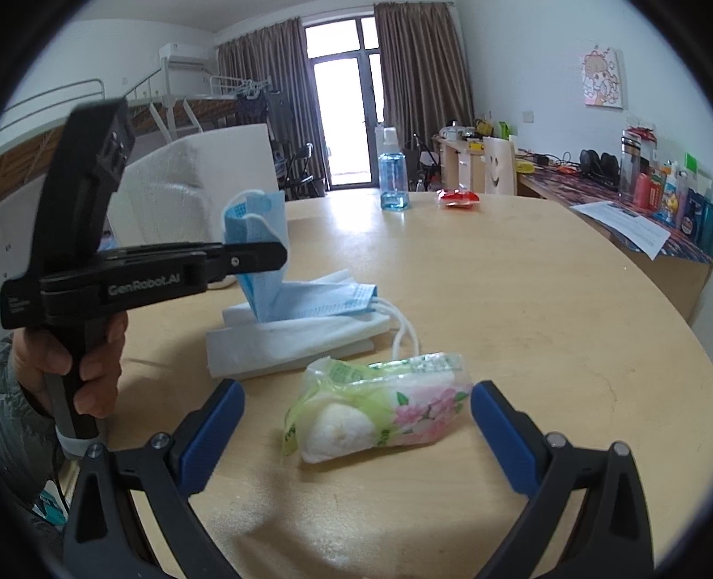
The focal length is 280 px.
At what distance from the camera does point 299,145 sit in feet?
10.90

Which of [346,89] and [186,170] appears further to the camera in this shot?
[346,89]

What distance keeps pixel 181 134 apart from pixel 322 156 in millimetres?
1919

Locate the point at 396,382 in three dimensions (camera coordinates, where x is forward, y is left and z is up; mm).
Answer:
(111, -17, -39)

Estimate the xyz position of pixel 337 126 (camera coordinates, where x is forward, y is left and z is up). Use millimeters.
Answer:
(3301, 261, 2257)

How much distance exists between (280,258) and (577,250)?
0.34 m

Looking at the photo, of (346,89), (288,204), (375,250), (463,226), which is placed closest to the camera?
(375,250)

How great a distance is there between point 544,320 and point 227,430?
216 mm

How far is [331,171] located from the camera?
12.091 ft

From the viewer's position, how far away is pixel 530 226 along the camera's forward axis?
0.33 metres

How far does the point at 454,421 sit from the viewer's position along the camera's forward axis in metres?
0.12

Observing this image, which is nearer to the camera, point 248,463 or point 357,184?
point 248,463

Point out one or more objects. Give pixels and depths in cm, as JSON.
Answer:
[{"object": "blue mask", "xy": [259, 236], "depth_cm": 16.1}, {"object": "soft tissue pack", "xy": [379, 412], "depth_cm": 10.4}]

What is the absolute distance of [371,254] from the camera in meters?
0.29

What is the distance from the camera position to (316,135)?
327.2cm

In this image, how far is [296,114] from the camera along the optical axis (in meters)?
3.07

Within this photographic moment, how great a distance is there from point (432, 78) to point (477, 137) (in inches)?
48.91

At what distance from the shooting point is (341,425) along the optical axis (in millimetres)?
101
